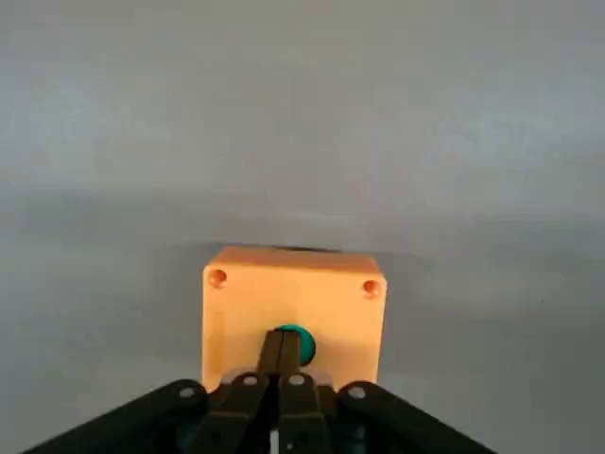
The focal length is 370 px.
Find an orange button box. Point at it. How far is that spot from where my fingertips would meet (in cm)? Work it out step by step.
Where the fingertips would meet: pixel (284, 351), depth ≈ 15.6 cm
Orange button box: pixel (292, 300), depth ≈ 16.7 cm
Forward = object depth - fingertip depth = 16.7 - 15.6 = 1.1 cm
Right of the fingertips ≈ 0.3 cm
Down from the fingertips ≈ -2.0 cm
Straight-line distance = sqrt(forward^2 + right^2 + down^2) = sqrt(1.1^2 + 0.3^2 + (-2.0)^2) = 2.3 cm
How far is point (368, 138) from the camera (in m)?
0.220
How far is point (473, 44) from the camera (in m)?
0.213
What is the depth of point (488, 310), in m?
0.234
